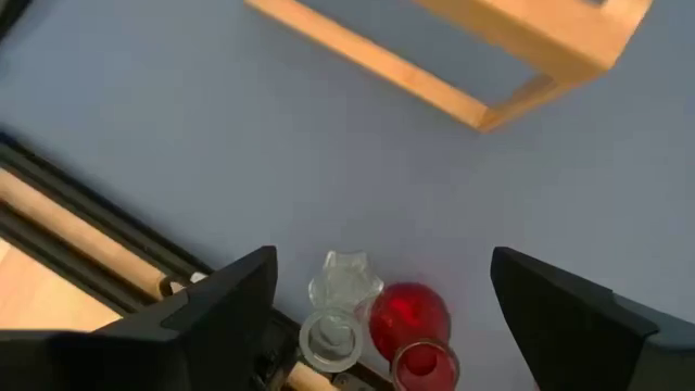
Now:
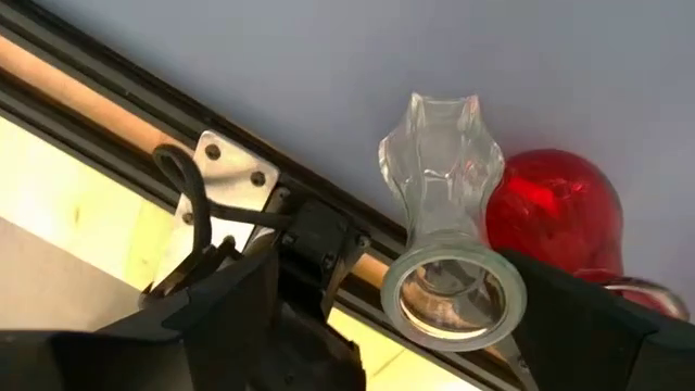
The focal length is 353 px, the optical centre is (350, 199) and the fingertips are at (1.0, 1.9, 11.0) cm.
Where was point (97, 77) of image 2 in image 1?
[124, 235]
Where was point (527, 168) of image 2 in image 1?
[399, 293]
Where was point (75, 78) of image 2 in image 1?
[107, 235]
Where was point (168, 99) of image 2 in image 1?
[173, 251]
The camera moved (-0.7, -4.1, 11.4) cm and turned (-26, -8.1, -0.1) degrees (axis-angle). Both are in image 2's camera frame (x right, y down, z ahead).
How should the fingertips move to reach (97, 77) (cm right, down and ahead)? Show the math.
Match in image 1: (124, 235)
Lens distortion: small
Without the rotation = (124, 235) rotated by (26, 8.1, 0.1) degrees = (179, 72)
Shift in x = 179 − 97 = 82 px
Pixels from centre = 179 − 350 = -171 px
Depth = (focal length × move right − pixels from centre × move ahead) / shift = (353 × (-0.7) − (-171) × 11.4) / 82 = (-247.1 − (-1949.4)) / 82 = 1702.3 / 82 = 20.8 cm
Right of the camera ≈ -15.2 cm
Down from the camera ≈ -7.2 cm
From the fingertips = (right, down, depth) − fingertips = (-15.2, -7.2, 20.8) − (1.0, 1.9, 11.0) = (-16.2, -9.1, 9.8) cm
Would the fingertips close on that exact spot? no
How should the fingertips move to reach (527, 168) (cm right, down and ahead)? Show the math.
Match in image 1: (399, 293)
Lens distortion: small
Without the rotation = (399, 293) rotated by (26, 8.1, 0.1) degrees = (451, 130)
Shift in x = 451 − 527 = -76 px
Pixels from centre = 451 − 350 = 101 px
Depth = (focal length × move right − pixels from centre × move ahead) / shift = (353 × (-0.7) − 101 × 11.4) / (-76) = (-247.1 − 1151.4) / (-76) = -1398.5 / (-76) = 18.4 cm
Right of the camera = (x − centre x) × depth / focal length = (527 − 350) × 18.4 / 353 = 9.2 cm
Down from the camera = (y − centre y) × depth / focal length = (168 − 199) × 18.4 / 353 = -1.6 cm
From the fingertips = (right, down, depth) − fingertips = (9.2, -1.6, 18.4) − (1.0, 1.9, 11.0) = (8.2, -3.5, 7.4) cm
Would the fingertips close on that exact spot? no
